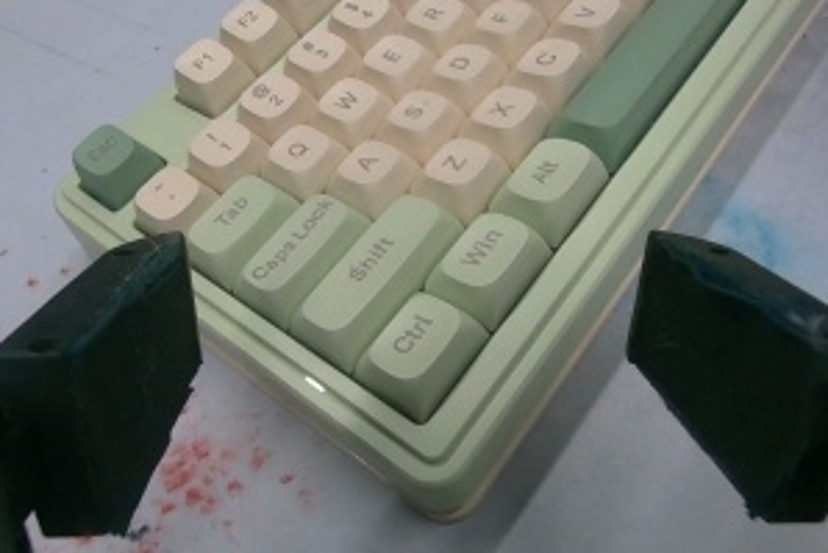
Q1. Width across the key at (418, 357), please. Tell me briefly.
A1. Probably around 2.2 cm.

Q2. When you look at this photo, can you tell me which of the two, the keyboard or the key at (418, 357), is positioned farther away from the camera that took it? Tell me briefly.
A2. the keyboard

